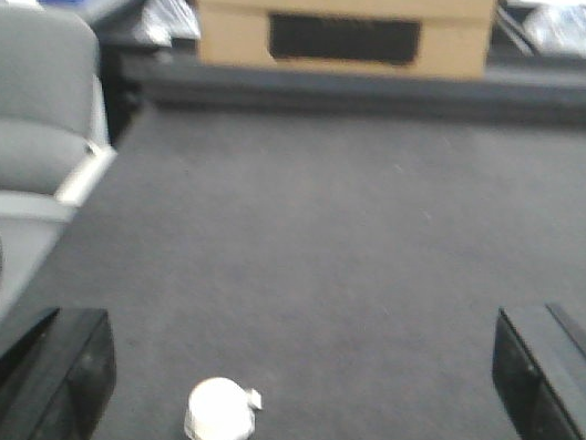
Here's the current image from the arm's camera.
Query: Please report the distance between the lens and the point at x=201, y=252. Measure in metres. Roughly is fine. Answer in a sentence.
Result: The point at x=201, y=252 sits 0.59 metres from the camera.
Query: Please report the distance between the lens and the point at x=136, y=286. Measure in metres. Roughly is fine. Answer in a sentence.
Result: The point at x=136, y=286 sits 0.55 metres from the camera.
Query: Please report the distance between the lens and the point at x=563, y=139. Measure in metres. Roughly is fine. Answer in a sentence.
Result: The point at x=563, y=139 sits 0.85 metres from the camera.
